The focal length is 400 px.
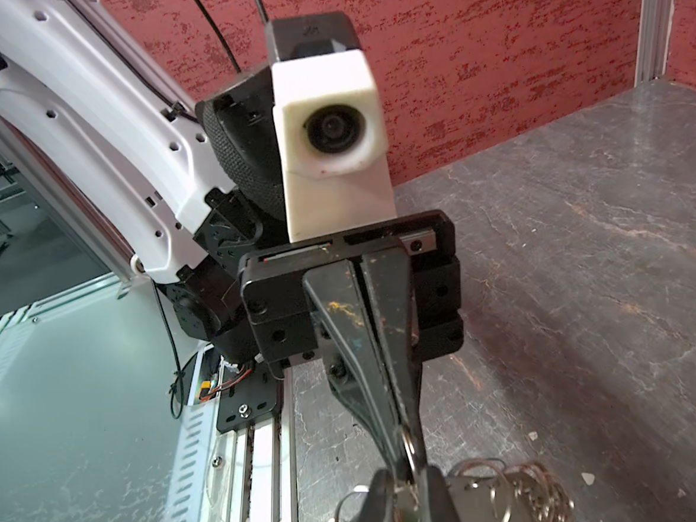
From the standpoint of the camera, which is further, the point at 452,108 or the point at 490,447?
the point at 452,108

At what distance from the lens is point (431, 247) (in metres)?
0.191

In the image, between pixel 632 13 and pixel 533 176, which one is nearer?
pixel 533 176

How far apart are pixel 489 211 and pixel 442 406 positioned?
0.288 meters

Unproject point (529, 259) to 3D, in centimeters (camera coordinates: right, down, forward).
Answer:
(22.1, -0.2, 46.0)

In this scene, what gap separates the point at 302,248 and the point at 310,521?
265 mm

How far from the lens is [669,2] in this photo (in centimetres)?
61.1

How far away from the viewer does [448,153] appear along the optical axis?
0.746 metres

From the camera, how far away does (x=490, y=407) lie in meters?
0.351

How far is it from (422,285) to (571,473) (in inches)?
8.61

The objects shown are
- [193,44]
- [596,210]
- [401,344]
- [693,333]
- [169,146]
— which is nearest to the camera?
[401,344]

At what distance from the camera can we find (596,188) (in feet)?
1.656

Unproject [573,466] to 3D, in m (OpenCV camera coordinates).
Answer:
(0.176, 0.150, 0.290)

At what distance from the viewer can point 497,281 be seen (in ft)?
1.491

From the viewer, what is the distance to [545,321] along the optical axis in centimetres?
39.1

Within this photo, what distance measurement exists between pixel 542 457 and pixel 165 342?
1.671ft

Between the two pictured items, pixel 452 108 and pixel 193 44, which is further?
pixel 452 108

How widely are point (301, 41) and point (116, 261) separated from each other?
2.384 feet

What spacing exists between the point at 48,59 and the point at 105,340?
0.470 meters

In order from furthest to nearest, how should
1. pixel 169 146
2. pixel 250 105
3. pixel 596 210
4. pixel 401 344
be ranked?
pixel 596 210 → pixel 169 146 → pixel 250 105 → pixel 401 344

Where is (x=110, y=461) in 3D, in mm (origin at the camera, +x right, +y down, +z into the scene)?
(-257, 207, 479)

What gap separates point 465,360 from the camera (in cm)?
39.6

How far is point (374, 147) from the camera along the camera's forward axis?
0.137m
